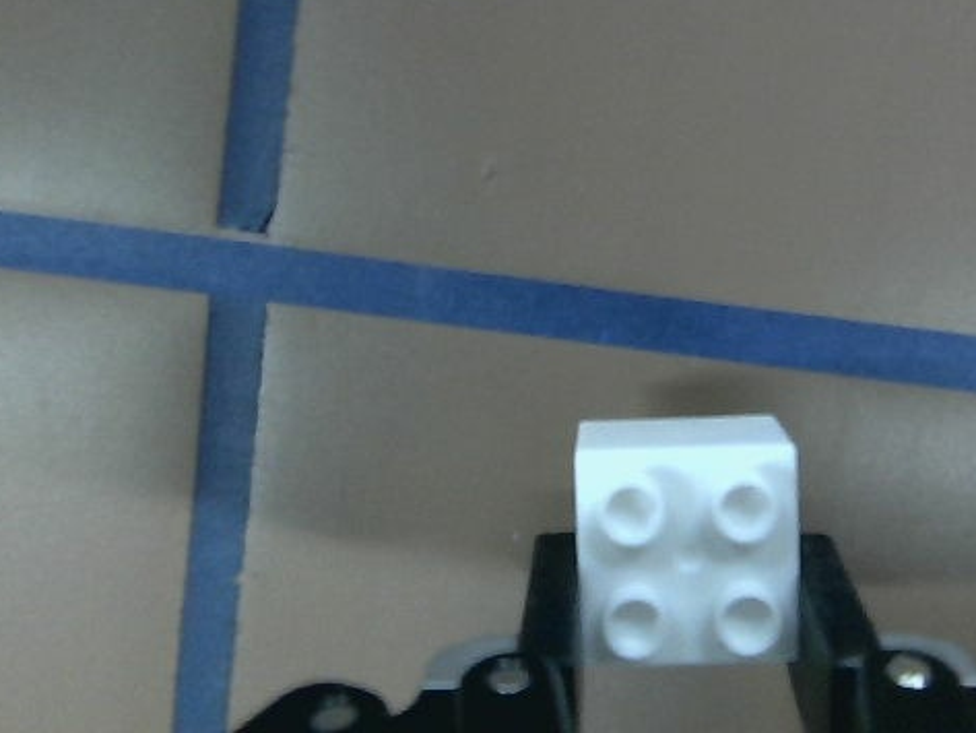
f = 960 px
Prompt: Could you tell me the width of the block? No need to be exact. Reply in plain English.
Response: Probably around 3 cm.

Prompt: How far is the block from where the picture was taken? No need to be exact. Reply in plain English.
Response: It's roughly 13 cm from the lens.

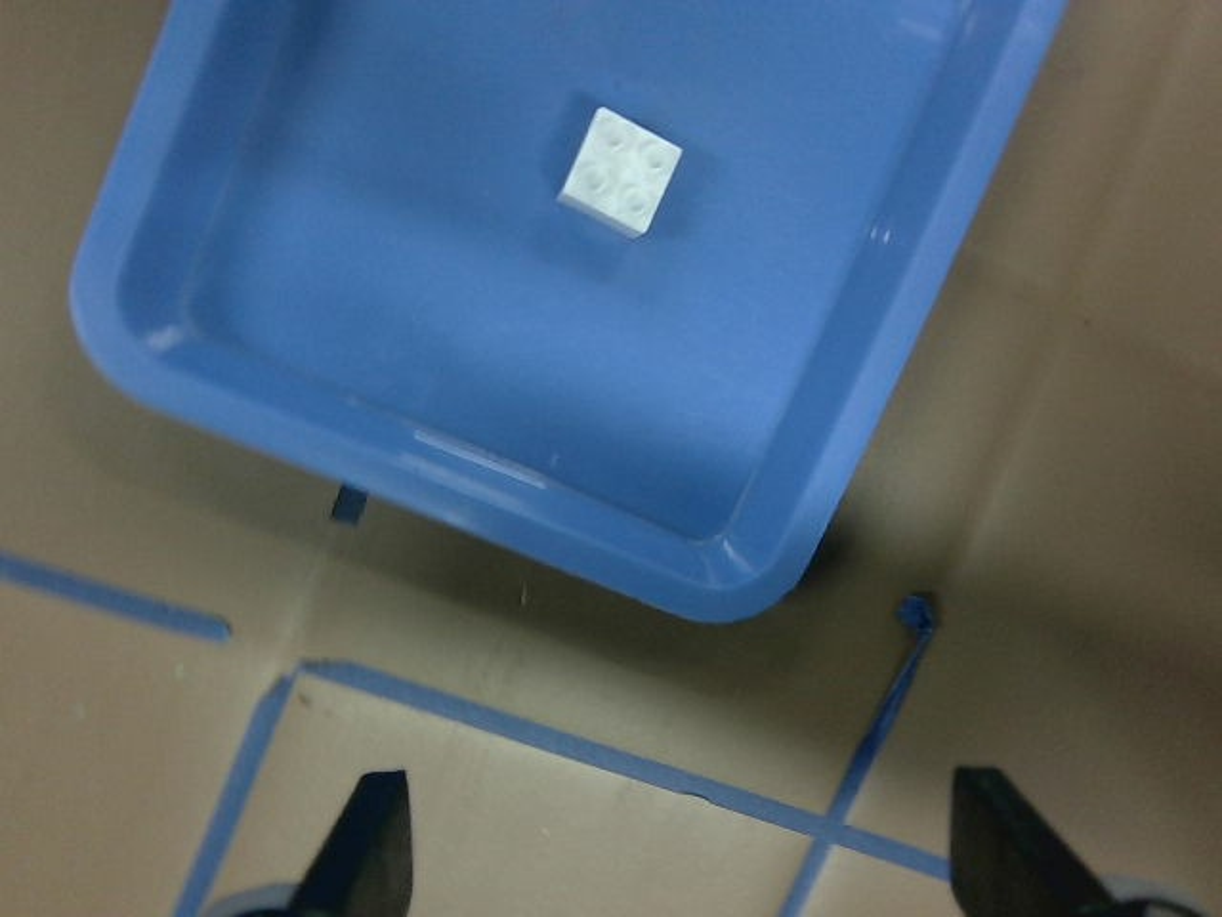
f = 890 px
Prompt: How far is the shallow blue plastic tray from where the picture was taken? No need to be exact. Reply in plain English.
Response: It's roughly 31 cm from the lens.

